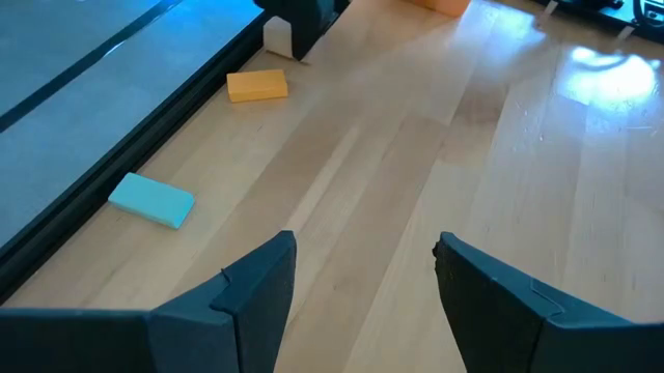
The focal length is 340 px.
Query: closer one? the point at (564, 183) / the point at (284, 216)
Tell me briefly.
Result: The point at (284, 216), by the look of it.
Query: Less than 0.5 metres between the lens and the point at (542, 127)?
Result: yes
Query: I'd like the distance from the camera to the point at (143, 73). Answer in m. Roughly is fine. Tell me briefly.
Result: Somewhere near 1.44 metres.
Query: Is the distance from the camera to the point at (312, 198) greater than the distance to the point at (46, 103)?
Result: no
